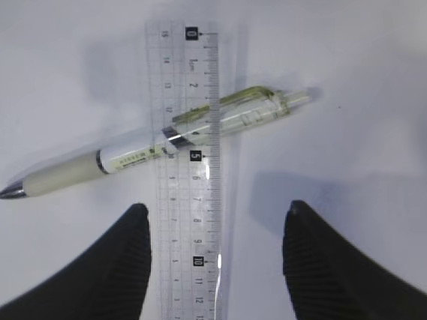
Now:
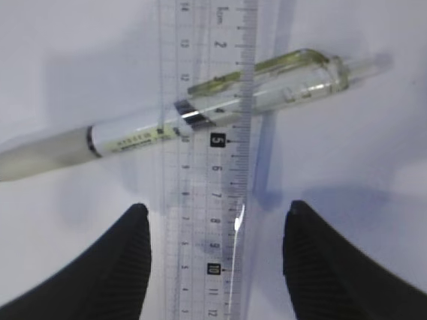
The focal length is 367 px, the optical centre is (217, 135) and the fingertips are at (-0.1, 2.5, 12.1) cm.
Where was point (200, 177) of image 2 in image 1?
[184, 185]
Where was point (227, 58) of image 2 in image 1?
[199, 95]
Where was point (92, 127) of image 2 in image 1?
[100, 151]
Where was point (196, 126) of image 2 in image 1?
[179, 146]
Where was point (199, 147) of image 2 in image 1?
[182, 162]
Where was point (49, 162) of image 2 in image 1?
[68, 179]
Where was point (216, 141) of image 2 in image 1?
[194, 156]
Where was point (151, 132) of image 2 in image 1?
[146, 152]
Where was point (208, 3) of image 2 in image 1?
[182, 57]
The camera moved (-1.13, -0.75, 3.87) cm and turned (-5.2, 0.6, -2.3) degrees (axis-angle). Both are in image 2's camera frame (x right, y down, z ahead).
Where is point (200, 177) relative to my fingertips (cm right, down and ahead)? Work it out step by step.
Match in image 1: (184, 185)
Lens distortion: small
Without the rotation = (184, 185) rotated by (5.2, -0.6, 2.3) degrees = (179, 150)
Shift in y = 150 − 177 = -27 px
Pixels from centre = 150 − 135 = 15 px
Depth = (focal length × move down − pixels from centre × move ahead) ÷ shift = (367 × (-0.75) − 15 × 3.87) ÷ (-27) = (-275.25 − 58.05) ÷ (-27) = -333.3 ÷ (-27) = 12.3 cm
Right of the camera = (x − centre x) × depth ÷ focal length = (200 − 217) × 12.3 ÷ 367 = -0.6 cm
Down from the camera = (y − centre y) × depth ÷ focal length = (177 − 135) × 12.3 ÷ 367 = 1.4 cm
From the fingertips = (right, down, depth) − fingertips = (-0.6, 1.4, 12.3) − (-0.1, 2.5, 12.1) = (-0.5, -1.1, 0.2) cm
Between the fingers? maybe
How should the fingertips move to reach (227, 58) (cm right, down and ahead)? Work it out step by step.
Match in image 1: (199, 95)
Lens distortion: small
Without the rotation = (199, 95) rotated by (5.2, -0.6, 2.3) degrees = (197, 60)
Shift in x = 197 − 227 = -30 px
Pixels from centre = 197 − 217 = -20 px
Depth = (focal length × move right − pixels from centre × move ahead) ÷ shift = (367 × (-1.13) − (-20) × 3.87) ÷ (-30) = (-414.71 − (-77.4)) ÷ (-30) = -337.31 ÷ (-30) = 11.2 cm
Right of the camera = (x − centre x) × depth ÷ focal length = (227 − 217) × 11.2 ÷ 367 = 0.3 cm
Down from the camera = (y − centre y) × depth ÷ focal length = (58 − 135) × 11.2 ÷ 367 = -2.3 cm
From the fingertips = (right, down, depth) − fingertips = (0.3, -2.3, 11.2) − (-0.1, 2.5, 12.1) = (0.4, -4.8, -0.9) cm
Between the fingers? no
